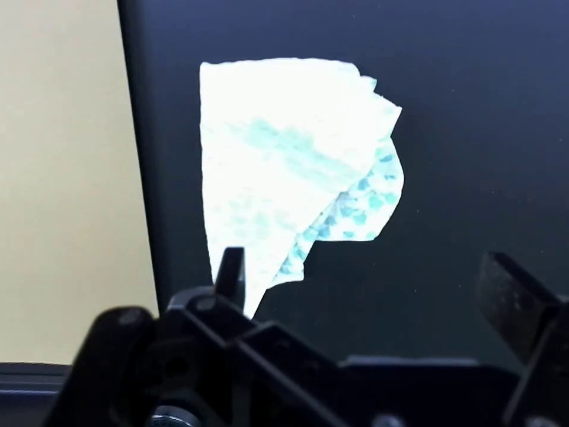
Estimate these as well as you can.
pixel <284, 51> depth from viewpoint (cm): 36.2
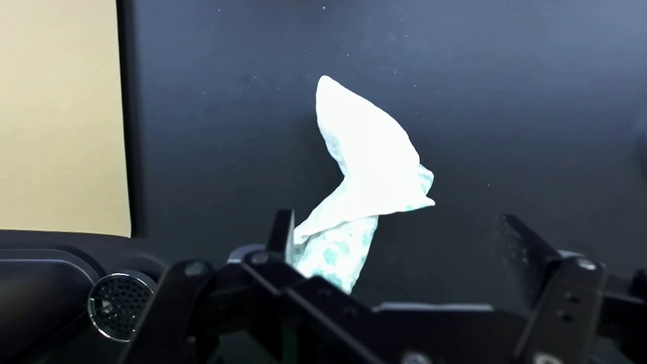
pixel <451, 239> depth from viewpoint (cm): 46.6
